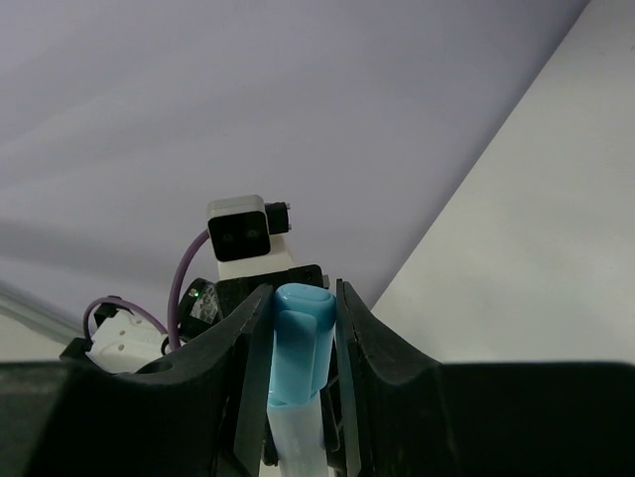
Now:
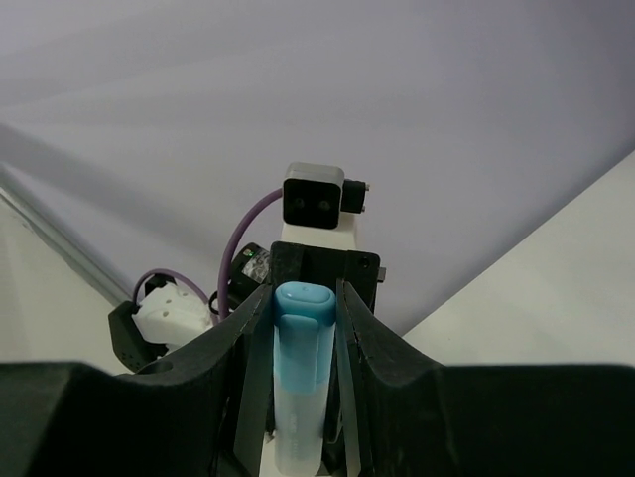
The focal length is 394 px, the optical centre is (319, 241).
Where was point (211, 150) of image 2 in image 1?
[139, 176]
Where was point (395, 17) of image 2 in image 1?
[280, 0]
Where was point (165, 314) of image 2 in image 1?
[120, 348]
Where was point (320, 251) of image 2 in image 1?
moved
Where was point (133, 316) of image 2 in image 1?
[87, 353]
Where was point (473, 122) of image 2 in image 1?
[385, 83]
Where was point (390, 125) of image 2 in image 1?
[306, 107]
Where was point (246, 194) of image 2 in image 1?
[186, 210]
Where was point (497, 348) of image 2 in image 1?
[452, 296]
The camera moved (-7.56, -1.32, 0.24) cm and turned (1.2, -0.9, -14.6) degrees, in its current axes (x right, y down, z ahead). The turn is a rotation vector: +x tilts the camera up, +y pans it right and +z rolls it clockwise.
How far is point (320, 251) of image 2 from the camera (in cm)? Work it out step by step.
Same point in image 1: it moved, so can't triangulate
Estimated depth ≈ 25.9 cm
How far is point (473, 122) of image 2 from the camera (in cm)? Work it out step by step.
Same point in image 1: (385, 83)
Lens distortion: small
Without the rotation = (385, 83) rotated by (-1.2, 0.9, 14.6) degrees = (427, 114)
Parallax in x = 427 − 473 = -46 px
Pixels from centre = 427 − 319 = 108 px
Depth = (focal length × move right − pixels from centre × move ahead) / parallax = (394 × (-7.56) − 108 × 0.24) / (-46) = (-2978.64 − 25.92) / (-46) = -3004.56 / (-46) = 65.3 cm
